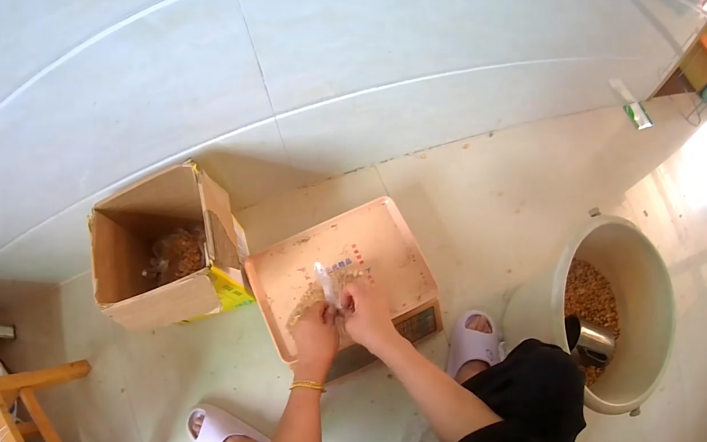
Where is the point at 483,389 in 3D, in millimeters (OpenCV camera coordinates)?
(170, 204, 386)

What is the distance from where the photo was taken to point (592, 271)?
656 mm

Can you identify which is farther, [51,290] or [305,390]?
[51,290]

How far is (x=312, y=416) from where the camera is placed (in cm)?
40.4

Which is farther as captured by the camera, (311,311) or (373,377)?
(373,377)

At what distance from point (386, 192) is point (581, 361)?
1.961 ft

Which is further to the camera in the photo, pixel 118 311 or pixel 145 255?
pixel 145 255

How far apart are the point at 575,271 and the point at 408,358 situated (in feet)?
1.555

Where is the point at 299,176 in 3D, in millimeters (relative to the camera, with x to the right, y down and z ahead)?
(-129, -109, 848)

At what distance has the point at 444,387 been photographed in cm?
38.6

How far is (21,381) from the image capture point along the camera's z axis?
17.63 inches

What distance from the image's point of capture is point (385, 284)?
682mm

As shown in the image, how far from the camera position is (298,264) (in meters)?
0.684

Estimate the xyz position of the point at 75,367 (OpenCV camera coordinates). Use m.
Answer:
(-0.697, 0.361, 0.630)

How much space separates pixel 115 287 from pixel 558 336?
77.2 cm

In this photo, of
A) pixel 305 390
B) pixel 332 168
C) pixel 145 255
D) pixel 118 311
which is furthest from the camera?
pixel 332 168

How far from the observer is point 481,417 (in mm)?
340

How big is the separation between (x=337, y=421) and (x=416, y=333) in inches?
10.62

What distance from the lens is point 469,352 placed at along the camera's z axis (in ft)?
2.230

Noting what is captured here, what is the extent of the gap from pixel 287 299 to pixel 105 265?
360 millimetres

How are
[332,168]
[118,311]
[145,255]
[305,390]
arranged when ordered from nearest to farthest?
[305,390], [118,311], [145,255], [332,168]

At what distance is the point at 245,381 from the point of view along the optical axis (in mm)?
710

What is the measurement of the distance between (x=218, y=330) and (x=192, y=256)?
18.2 cm
